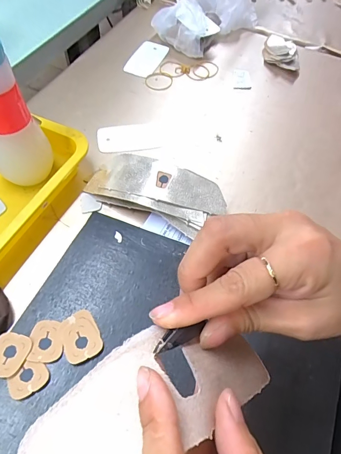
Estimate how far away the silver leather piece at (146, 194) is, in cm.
43.3
